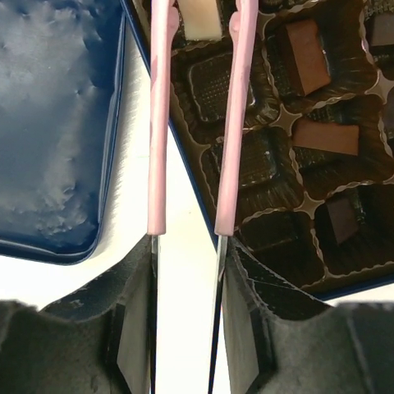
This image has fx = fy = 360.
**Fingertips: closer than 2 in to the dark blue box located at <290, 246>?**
No.

